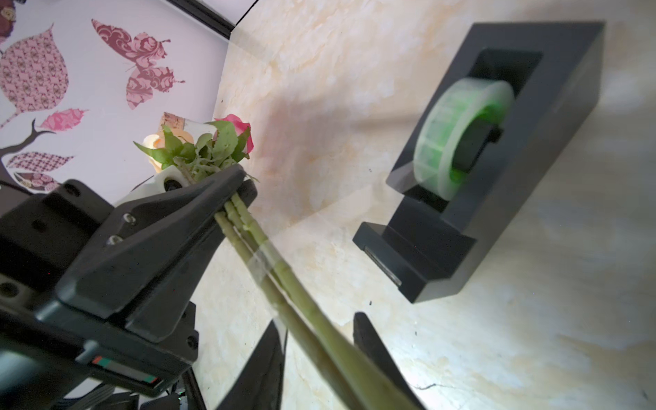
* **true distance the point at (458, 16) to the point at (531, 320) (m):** 0.186
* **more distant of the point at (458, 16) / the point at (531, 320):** point at (458, 16)
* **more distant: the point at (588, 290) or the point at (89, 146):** point at (89, 146)
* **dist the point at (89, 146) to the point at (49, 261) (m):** 0.592
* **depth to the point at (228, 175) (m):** 0.118
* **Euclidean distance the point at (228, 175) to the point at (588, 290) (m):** 0.173
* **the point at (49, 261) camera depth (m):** 0.093
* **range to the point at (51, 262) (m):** 0.093
